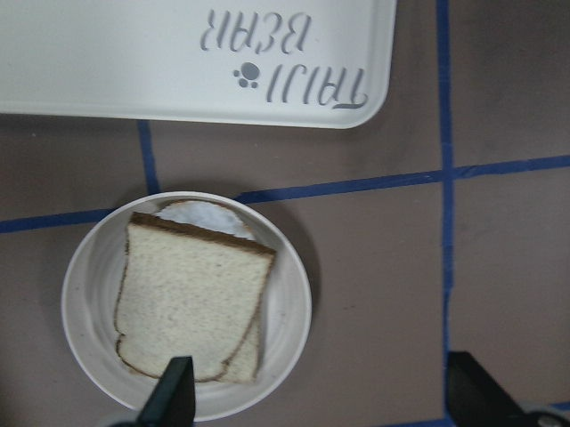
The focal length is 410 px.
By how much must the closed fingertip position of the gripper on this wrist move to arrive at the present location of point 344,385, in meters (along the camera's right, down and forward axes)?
(0.041, 0.102, 0.222)

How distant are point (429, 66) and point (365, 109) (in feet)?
0.20

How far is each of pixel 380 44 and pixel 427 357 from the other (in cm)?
27.5

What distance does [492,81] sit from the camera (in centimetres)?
33.5

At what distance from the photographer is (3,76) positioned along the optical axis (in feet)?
1.03

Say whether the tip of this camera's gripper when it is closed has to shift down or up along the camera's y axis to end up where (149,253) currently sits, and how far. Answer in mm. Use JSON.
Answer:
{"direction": "up", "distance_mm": 28}

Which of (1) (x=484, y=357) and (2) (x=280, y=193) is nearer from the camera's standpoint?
(2) (x=280, y=193)

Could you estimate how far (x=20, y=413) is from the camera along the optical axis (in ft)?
1.23

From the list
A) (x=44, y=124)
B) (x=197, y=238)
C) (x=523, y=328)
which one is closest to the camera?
(x=197, y=238)

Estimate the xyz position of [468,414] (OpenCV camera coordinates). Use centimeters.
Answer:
(5.6, 6.2, 12.7)

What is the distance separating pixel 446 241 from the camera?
1.179 feet

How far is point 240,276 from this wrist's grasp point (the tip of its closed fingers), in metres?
0.16

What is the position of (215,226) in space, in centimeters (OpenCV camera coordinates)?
(-5.6, 1.0, 32.5)

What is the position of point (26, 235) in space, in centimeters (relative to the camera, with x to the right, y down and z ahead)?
(-21.6, 1.8, 34.3)

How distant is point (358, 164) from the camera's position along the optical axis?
34.3 cm

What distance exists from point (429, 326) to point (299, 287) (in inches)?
5.08

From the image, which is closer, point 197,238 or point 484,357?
point 197,238

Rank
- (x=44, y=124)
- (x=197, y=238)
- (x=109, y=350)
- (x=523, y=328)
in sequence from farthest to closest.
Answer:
(x=523, y=328) → (x=109, y=350) → (x=44, y=124) → (x=197, y=238)

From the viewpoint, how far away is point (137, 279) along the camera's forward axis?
1.030 feet

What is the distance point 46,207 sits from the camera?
13.35 inches

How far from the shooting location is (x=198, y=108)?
0.33m

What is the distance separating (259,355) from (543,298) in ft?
0.86

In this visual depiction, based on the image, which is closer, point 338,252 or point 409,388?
point 338,252

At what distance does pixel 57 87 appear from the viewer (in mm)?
318

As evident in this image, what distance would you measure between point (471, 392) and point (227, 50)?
0.28 m

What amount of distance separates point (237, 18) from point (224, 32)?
1.4cm

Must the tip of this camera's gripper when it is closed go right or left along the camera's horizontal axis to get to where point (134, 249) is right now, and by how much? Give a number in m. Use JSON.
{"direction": "left", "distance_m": 0.123}
